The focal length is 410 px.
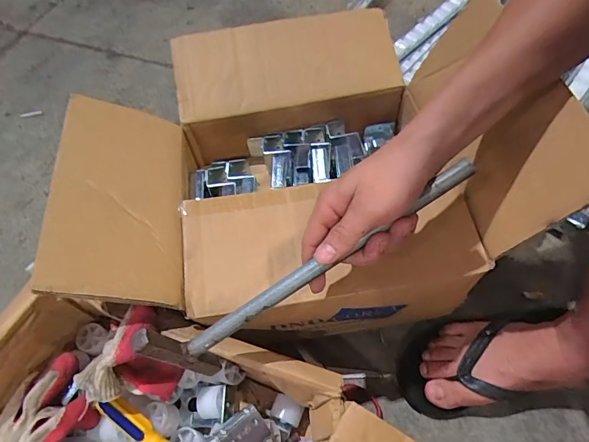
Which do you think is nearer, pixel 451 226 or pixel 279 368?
pixel 279 368

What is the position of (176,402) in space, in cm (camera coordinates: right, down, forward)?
(-13.3, 20.4, 44.5)

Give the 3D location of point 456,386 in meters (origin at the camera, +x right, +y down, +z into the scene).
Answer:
(0.182, 0.186, 0.457)

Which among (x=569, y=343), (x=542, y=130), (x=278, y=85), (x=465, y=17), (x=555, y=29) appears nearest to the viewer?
(x=555, y=29)

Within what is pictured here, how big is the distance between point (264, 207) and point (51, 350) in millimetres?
300

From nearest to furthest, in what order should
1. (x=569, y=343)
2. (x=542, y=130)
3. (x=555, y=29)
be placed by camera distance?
(x=555, y=29) < (x=542, y=130) < (x=569, y=343)

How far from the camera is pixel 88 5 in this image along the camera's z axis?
1097 mm

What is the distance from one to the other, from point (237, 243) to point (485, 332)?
31.5cm

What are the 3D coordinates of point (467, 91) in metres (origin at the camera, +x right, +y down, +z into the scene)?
(0.136, -0.101, 0.328)

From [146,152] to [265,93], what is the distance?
18.7 centimetres

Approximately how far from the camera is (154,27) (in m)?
0.958

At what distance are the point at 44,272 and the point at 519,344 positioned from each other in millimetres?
497

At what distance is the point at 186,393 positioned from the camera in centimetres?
45.1

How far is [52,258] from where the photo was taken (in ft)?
1.159

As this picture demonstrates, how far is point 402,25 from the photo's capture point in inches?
37.58

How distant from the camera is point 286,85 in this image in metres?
0.580

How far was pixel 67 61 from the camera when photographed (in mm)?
935

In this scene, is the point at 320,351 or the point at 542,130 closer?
the point at 542,130

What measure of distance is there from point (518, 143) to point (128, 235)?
39.5 cm

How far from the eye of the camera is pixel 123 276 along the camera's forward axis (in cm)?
38.0

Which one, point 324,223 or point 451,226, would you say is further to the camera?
point 451,226

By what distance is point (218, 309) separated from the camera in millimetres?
400

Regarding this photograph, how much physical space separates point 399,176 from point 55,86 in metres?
0.850
